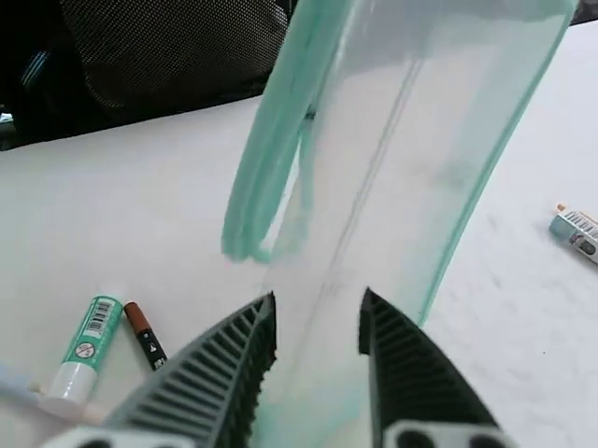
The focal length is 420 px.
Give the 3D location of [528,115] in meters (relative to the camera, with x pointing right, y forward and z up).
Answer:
(0.202, 0.373, 0.099)

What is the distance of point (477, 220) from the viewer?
30.4cm

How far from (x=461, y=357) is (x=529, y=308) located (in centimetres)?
5.5

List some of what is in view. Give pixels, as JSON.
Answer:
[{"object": "short brown stub", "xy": [145, 339]}]

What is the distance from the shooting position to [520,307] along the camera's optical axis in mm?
257

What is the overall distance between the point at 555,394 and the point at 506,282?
71 mm

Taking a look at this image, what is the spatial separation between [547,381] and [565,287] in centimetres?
6.5

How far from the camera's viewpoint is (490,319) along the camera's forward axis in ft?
0.836

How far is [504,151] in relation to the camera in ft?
1.137

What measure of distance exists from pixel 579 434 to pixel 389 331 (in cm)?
16.7

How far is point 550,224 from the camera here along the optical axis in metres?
0.291

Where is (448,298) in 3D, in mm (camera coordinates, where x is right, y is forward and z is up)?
(94, 267, -45)

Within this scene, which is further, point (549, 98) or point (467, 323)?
point (549, 98)

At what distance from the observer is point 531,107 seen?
37.9cm

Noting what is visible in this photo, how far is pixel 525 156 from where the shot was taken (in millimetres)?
340

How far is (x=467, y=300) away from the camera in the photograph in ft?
0.870

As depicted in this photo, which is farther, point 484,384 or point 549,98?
point 549,98
